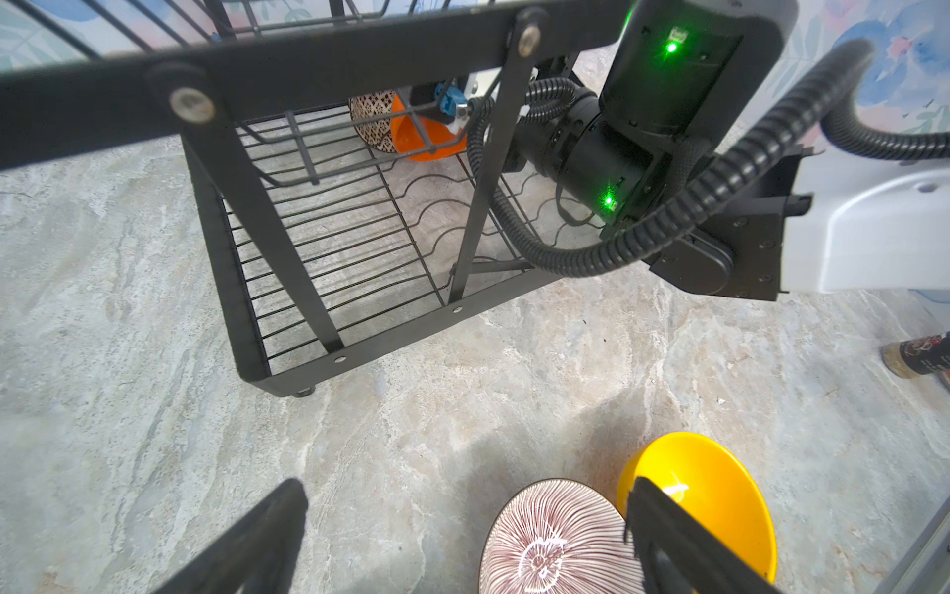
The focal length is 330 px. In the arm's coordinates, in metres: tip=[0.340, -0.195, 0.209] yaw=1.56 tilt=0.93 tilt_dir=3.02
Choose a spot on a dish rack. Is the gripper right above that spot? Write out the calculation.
Dish rack: at (351, 265)
Going straight down, the gripper lands at: (430, 484)
Error right in the picture ≈ -0.086 m
Error up in the picture ≈ 0.183 m
Picture right, in the arm's axes = (cos(yaw), sin(yaw)) = (cos(1.56), sin(1.56)) = (0.011, 1.000)
Picture up, in the arm's axes = (-sin(yaw), cos(yaw)) = (-1.000, 0.011)
Move = error right · picture right + error up · picture up = -0.086 · (0.011, 1.000) + 0.183 · (-1.000, 0.011) = (-0.184, -0.084) m
New position = tip + move = (0.340, -0.195) + (-0.184, -0.084) = (0.156, -0.279) m
Length of the move = √((-0.184)² + (-0.084)²) = 0.202 m
Lined up (within 0.02 m)? 0.202 ≥ 0.02, so no
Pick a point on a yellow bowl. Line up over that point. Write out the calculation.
Yellow bowl: at (690, 467)
Going straight down, the gripper lands at: (430, 484)
Error right in the picture ≈ 0.212 m
Error up in the picture ≈ 0.009 m
Picture right, in the arm's axes = (cos(yaw), sin(yaw)) = (cos(1.56), sin(1.56)) = (0.011, 1.000)
Picture up, in the arm's axes = (-sin(yaw), cos(yaw)) = (-1.000, 0.011)
Move = error right · picture right + error up · picture up = 0.212 · (0.011, 1.000) + 0.009 · (-1.000, 0.011) = (-0.007, 0.212) m
New position = tip + move = (0.340, -0.195) + (-0.007, 0.212) = (0.333, 0.017) m
Length of the move = √((-0.007)² + 0.212²) = 0.212 m
Lined up already (within 0.02 m)? 0.212 ≥ 0.02, so no
